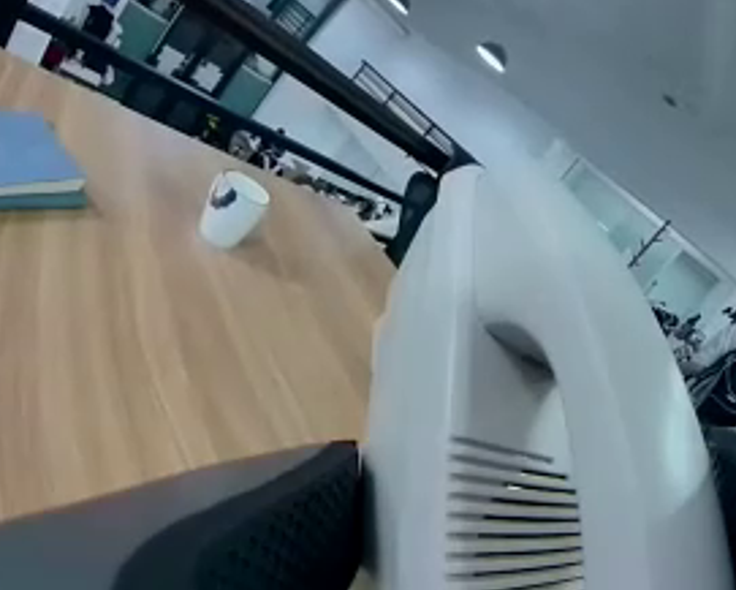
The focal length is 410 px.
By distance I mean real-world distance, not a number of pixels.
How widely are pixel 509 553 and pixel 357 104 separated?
114.2 centimetres

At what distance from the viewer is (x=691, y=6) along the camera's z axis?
2.164 meters

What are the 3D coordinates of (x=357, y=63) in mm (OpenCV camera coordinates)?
(-352, -3531, 5983)

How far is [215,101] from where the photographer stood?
934 millimetres

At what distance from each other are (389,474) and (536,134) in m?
5.703

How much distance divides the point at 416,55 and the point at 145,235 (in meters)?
6.393

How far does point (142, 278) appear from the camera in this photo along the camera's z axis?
47.6 centimetres

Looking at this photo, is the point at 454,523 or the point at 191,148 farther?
the point at 191,148

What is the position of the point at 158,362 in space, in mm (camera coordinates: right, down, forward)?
(-203, 66, 412)

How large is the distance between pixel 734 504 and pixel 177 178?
0.765 meters

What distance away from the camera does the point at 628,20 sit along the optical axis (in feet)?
9.669

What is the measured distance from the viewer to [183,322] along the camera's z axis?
0.472 m

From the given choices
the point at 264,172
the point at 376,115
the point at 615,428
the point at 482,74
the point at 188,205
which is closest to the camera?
the point at 615,428

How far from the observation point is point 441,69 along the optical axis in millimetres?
5547

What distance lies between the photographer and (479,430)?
0.075 metres

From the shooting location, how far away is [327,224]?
94.6 cm

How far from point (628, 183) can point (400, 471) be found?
5.498m

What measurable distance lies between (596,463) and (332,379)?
1.690 feet

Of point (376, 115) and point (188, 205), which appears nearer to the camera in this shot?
point (188, 205)

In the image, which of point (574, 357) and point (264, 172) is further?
point (264, 172)

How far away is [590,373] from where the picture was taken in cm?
6.2

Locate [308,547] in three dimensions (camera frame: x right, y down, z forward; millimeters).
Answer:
(-14, 47, 76)

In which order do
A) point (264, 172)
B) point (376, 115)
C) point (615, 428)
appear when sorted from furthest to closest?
point (376, 115) > point (264, 172) > point (615, 428)
